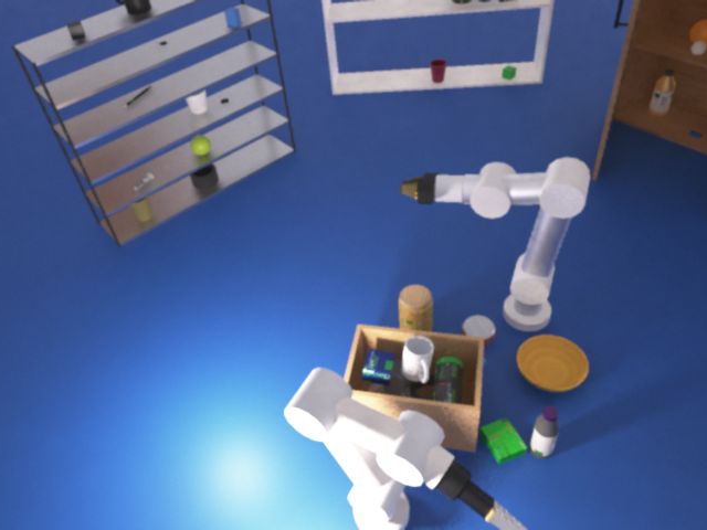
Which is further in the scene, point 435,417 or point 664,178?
point 664,178

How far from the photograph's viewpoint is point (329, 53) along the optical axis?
99.79 inches

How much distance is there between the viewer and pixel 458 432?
1.363 meters

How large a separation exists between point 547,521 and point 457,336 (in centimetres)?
42.8

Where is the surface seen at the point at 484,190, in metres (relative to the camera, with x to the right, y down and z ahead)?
(0.303, -0.173, 1.426)

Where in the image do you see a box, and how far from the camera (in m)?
(378, 367), 1.397 m

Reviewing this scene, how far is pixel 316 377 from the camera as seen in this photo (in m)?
1.118

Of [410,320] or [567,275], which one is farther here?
[567,275]

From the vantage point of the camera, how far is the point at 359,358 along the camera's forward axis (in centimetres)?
148.9

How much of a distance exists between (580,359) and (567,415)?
6.11 inches

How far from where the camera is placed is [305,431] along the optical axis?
43.91 inches

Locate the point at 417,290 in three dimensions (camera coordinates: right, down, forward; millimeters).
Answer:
(166, 68, 1602)

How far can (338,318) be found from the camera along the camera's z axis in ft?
5.676

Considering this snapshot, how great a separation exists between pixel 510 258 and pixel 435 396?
62.6 cm

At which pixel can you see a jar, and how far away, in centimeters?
(449, 381), 139.5 centimeters

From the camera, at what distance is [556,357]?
1.573m

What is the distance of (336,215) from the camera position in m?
2.062

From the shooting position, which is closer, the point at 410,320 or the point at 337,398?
the point at 337,398

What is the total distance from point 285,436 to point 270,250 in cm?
68.8
